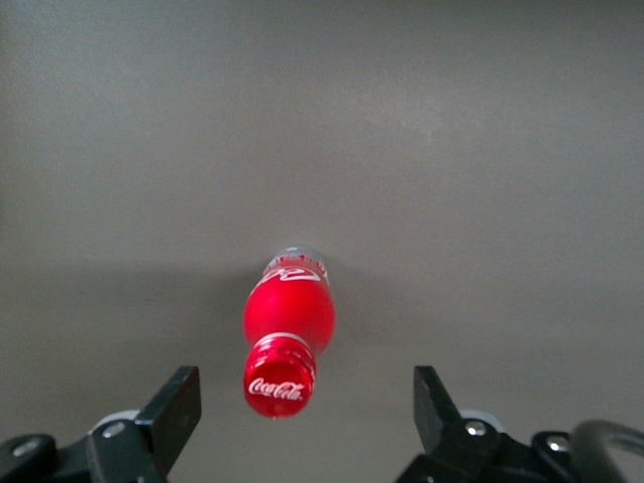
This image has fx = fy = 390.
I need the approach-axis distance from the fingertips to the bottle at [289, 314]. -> 22 mm
